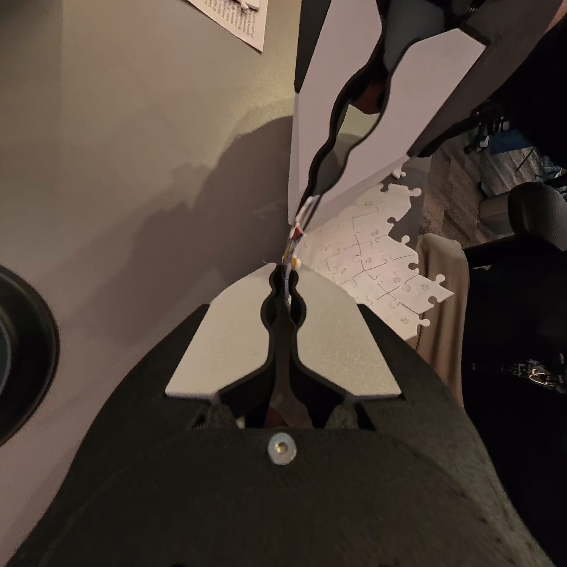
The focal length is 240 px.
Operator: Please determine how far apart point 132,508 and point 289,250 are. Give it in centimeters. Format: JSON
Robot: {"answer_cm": 10.2}
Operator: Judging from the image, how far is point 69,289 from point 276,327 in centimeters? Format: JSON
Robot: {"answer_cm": 11.2}
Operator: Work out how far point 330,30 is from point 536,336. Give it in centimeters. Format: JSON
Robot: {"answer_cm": 31.0}
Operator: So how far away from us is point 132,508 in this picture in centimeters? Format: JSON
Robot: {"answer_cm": 4.1}
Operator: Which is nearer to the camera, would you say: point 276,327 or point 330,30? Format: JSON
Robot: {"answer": "point 330,30"}
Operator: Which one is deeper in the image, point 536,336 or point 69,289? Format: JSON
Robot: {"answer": "point 536,336"}
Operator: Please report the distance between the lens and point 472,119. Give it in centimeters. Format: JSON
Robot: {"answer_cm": 67.3}
